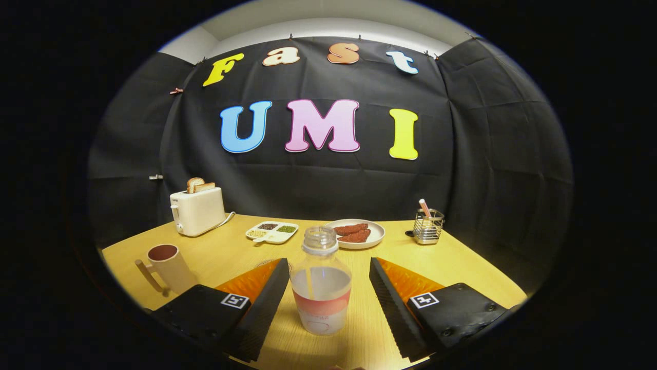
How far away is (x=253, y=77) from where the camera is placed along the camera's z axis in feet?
2.16

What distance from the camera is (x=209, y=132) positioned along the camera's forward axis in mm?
709

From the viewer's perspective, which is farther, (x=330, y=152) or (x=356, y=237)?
(x=330, y=152)

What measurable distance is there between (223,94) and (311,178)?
2.699 ft

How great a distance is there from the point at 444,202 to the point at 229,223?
3.453 feet

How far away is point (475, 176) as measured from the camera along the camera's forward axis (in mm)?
620

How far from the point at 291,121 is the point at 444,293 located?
2.719 feet

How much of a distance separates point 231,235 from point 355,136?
0.69 meters

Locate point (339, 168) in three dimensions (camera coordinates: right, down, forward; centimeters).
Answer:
(2.8, -12.0, 74.8)

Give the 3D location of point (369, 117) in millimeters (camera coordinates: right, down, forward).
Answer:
(169, -401, 711)

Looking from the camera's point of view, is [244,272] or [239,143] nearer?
[244,272]

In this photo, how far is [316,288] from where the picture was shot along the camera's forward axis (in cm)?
12.4

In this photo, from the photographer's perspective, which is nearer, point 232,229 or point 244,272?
point 244,272

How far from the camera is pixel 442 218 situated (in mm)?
385

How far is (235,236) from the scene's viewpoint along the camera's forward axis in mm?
467

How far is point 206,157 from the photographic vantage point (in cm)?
73.2

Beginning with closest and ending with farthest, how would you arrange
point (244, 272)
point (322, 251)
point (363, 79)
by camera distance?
point (322, 251) → point (244, 272) → point (363, 79)

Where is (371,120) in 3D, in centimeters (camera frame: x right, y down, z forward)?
(17.9, -38.3, 71.3)

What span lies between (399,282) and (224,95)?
1154mm

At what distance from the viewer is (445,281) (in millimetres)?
236

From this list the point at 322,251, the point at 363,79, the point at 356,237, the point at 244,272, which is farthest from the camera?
the point at 363,79

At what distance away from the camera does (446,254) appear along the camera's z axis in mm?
342

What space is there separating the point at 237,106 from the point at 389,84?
0.82 meters
